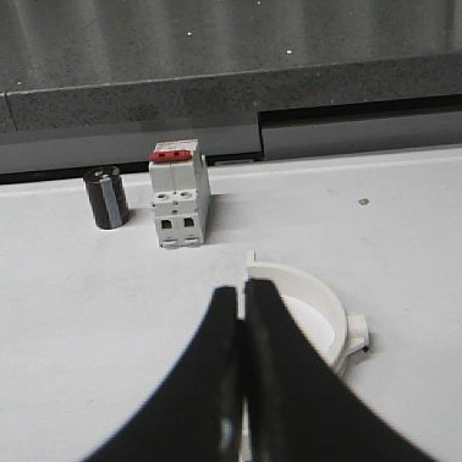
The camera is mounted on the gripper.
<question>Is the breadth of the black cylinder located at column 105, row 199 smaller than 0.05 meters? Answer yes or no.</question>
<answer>yes</answer>
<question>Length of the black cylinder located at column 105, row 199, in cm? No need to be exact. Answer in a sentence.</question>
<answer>Based on the photo, the length of the black cylinder located at column 105, row 199 is estimated at 5 centimeters.</answer>
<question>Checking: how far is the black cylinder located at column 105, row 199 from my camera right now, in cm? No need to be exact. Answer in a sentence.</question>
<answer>The depth of the black cylinder located at column 105, row 199 is 50 centimeters.</answer>
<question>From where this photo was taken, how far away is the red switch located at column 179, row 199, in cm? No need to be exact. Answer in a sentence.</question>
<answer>The range from the camera to the red switch located at column 179, row 199 is 46 centimeters.</answer>
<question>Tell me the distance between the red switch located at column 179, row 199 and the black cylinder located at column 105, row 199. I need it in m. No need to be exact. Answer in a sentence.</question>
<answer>The distance separating the red switch located at column 179, row 199 and the black cylinder located at column 105, row 199 is roughly 0.08 meters.</answer>
